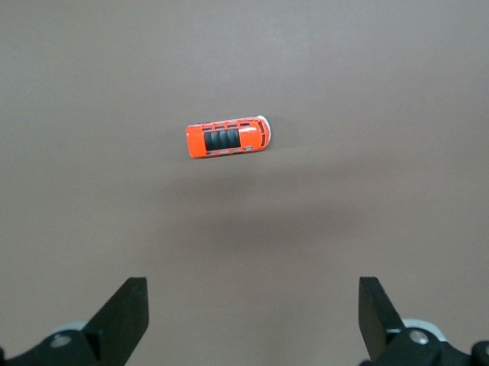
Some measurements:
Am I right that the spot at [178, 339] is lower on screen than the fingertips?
yes
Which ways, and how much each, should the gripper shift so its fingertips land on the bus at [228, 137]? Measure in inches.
2.3 inches to the left, 1.9 inches up, 13.8 inches forward
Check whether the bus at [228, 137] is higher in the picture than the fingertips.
yes
